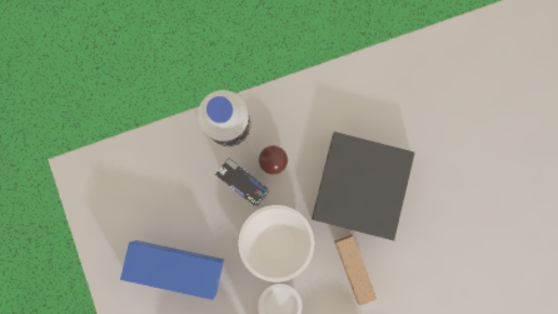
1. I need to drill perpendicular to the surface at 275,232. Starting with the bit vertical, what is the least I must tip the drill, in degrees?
2
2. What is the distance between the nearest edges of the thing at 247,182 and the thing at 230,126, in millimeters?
25
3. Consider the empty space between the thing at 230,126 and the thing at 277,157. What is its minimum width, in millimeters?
28
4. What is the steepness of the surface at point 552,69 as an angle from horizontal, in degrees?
0
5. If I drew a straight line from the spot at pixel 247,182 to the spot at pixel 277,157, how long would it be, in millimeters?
130
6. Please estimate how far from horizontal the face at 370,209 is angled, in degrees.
0
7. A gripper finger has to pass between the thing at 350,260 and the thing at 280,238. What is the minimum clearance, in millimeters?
28
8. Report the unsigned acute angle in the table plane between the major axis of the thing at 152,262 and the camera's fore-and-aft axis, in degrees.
80
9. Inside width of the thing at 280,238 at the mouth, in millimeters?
89
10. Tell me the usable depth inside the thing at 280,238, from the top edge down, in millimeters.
32
